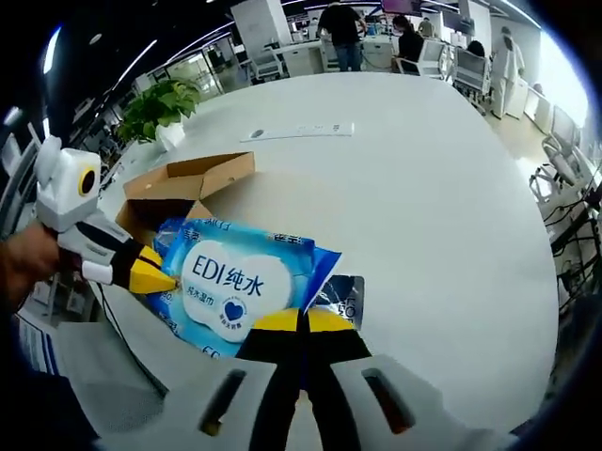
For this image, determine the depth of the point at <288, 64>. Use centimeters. 229.7cm
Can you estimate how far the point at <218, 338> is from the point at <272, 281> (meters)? 0.063m
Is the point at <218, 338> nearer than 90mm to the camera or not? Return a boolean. false
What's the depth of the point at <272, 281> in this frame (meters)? 0.130m
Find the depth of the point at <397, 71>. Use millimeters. 1735mm
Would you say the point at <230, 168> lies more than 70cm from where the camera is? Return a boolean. false
